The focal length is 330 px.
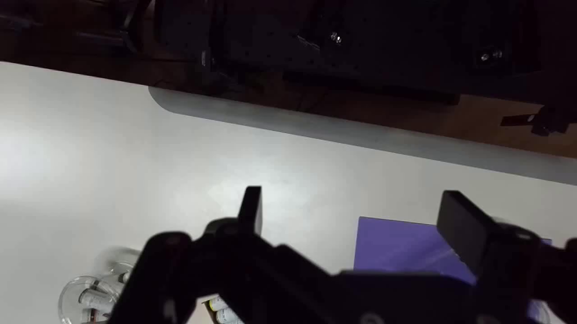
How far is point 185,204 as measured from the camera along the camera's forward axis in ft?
1.773

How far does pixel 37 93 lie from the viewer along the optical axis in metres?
0.558

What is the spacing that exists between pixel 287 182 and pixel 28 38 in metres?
1.444

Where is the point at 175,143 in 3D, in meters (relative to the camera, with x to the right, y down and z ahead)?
(-0.184, -0.032, 0.529)

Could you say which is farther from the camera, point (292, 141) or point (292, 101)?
point (292, 101)

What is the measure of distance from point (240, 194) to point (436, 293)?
1.476 ft

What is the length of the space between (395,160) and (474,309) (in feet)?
1.385

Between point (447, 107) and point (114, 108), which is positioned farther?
point (447, 107)

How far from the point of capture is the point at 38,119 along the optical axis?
564mm

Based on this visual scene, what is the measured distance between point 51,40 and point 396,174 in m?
1.482

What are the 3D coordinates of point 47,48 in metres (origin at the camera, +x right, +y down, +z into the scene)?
(-0.974, -0.462, 1.329)

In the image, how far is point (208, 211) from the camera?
0.536 m

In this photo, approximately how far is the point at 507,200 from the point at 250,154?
373 millimetres

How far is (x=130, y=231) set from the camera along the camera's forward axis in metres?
0.564

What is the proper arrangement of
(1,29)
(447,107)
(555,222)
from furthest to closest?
(1,29)
(447,107)
(555,222)

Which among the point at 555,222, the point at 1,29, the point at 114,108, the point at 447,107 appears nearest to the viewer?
the point at 555,222

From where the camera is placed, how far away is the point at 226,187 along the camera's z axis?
525 millimetres

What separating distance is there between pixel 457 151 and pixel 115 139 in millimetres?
529

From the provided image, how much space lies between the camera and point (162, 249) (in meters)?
0.103

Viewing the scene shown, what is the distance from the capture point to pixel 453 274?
0.482 meters

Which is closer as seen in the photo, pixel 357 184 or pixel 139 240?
pixel 357 184

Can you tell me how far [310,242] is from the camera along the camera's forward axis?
0.516 meters

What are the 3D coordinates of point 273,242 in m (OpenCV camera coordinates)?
(-0.027, 0.126, 0.526)
